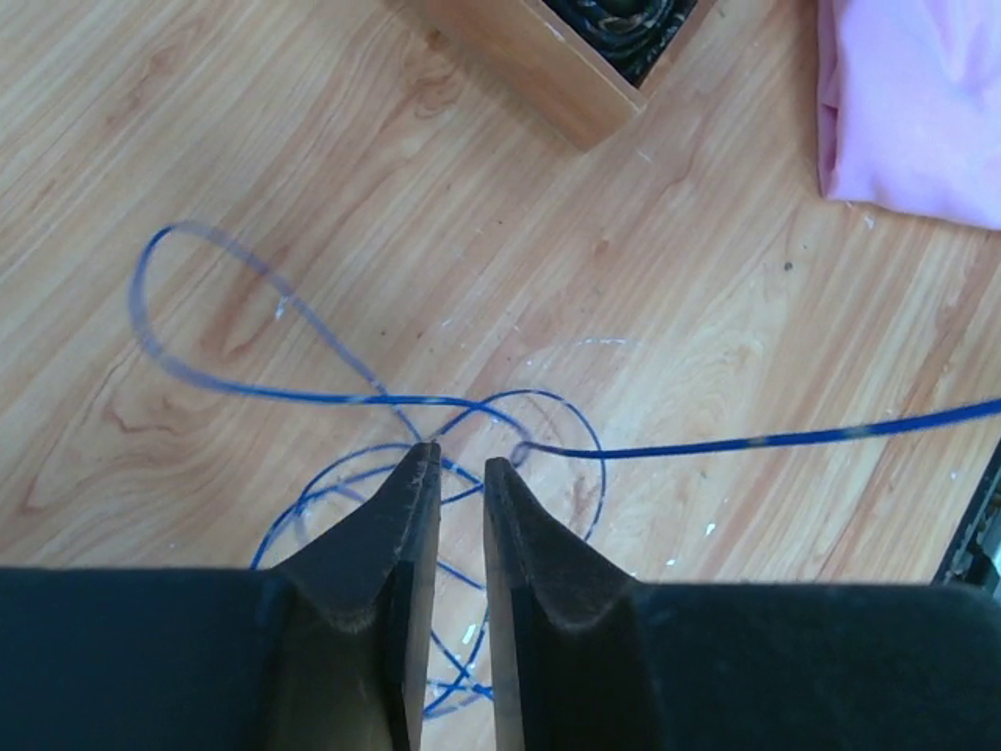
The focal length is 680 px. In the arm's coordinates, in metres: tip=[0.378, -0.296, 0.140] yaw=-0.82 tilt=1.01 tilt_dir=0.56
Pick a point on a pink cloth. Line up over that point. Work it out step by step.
Pink cloth: pixel (965, 82)
Going straight down, the gripper lands at: (370, 459)
Offset right in the picture ~ 0.295 m
Offset up in the picture ~ 0.199 m
Picture right, in the arm's axes = (cos(yaw), sin(yaw)) = (cos(-0.82), sin(-0.82)) = (0.682, -0.731)
Picture up, in the arm's axes = (-sin(yaw), cos(yaw)) = (0.731, 0.682)
Move = offset right * picture right + offset up * picture up = 0.295 * (0.682, -0.731) + 0.199 * (0.731, 0.682) = (0.347, -0.080) m
Goal = tip + move = (0.378, -0.296) + (0.347, -0.080) = (0.725, -0.376) m
Distance to move = sqrt(0.347**2 + (-0.080)**2) = 0.356 m
Lined up before the move (within 0.02 m)? 0.356 >= 0.02, so no
